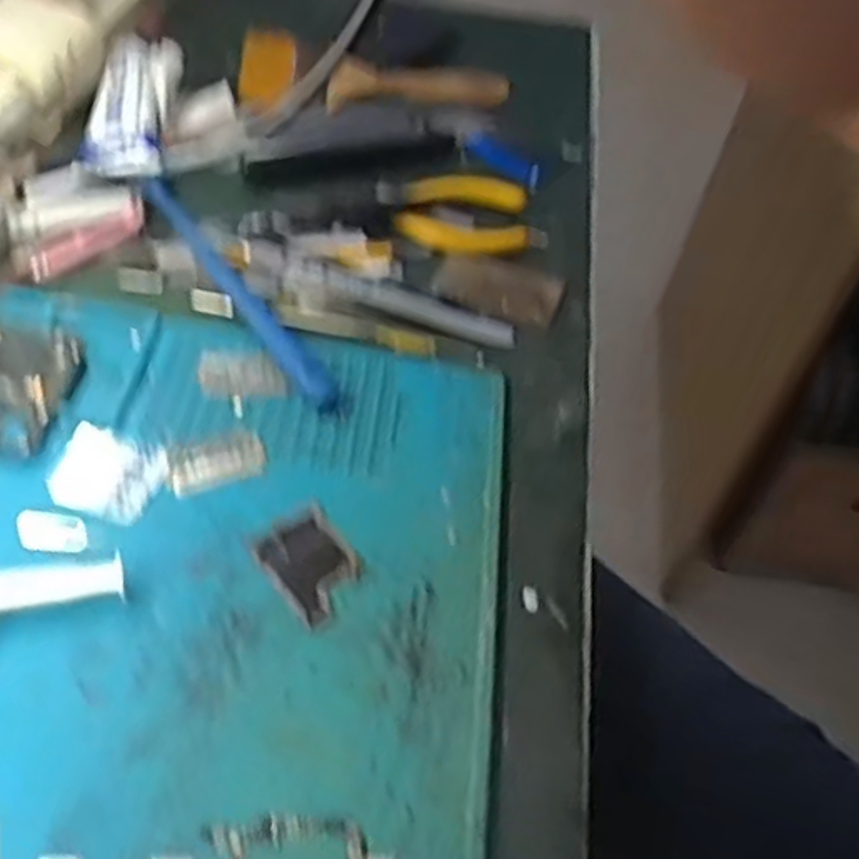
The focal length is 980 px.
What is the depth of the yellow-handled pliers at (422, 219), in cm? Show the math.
Edge pixels: (326, 209), (525, 209)
Actual size across the line of sight: about 10.4 cm
Size in the image = 525 - 326 = 199 px
Distance = focal length * actual size / size in the image = 980 * 10.4 / 199 = 51.2 cm
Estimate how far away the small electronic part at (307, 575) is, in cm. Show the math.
Edge pixels: (269, 532), (333, 615)
Actual size across the line of sight: about 3.9 cm
Size in the image = sqrt((333 - 269)^2 + (615 - 532)^2) = 105 px
Distance = focal length * actual size / size in the image = 980 * 3.9 / 105 = 36.4 cm
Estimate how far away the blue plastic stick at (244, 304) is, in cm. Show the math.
Edge pixels: (145, 181), (338, 409)
Actual size across the line of sight: about 14.1 cm
Size in the image = sqrt((338 - 145)^2 + (409 - 181)^2) = 299 px
Distance = focal length * actual size / size in the image = 980 * 14.1 / 299 = 46.2 cm
